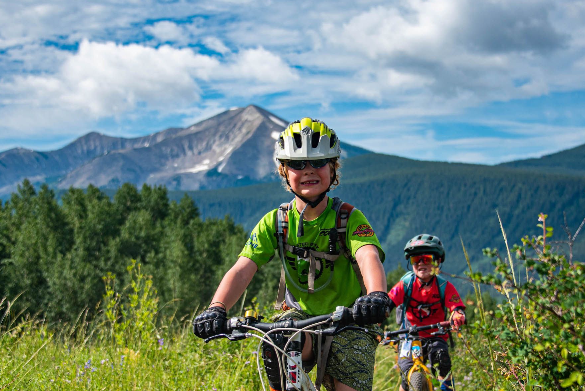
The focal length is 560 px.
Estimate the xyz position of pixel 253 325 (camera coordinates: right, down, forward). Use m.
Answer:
(-0.19, 0.64, 2.71)

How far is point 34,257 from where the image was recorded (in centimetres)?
5289

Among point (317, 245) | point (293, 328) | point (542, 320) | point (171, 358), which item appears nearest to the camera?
point (542, 320)

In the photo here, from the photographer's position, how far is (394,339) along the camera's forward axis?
4.88m

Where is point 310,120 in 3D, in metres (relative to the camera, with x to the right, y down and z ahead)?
(0.11, -0.45, 3.36)

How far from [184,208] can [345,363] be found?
76960 mm

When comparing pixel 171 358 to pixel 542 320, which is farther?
pixel 171 358

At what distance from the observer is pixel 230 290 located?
3146 millimetres

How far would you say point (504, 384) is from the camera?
2.77 meters

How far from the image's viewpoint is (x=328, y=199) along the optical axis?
3.42 metres

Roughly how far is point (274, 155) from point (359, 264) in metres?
0.96

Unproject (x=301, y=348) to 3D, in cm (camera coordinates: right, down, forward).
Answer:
(4, 75, 271)

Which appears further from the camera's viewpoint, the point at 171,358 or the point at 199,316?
the point at 171,358

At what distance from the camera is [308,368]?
123 inches

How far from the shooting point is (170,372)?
4.88 metres

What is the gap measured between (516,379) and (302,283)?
1310mm

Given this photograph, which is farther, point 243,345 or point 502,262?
point 243,345

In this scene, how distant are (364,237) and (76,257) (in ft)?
183

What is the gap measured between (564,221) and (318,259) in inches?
52.3

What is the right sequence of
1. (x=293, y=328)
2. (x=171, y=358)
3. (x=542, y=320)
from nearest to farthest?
1. (x=542, y=320)
2. (x=293, y=328)
3. (x=171, y=358)

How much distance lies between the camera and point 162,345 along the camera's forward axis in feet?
17.2

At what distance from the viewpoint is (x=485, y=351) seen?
6.66 meters

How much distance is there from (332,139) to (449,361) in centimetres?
307
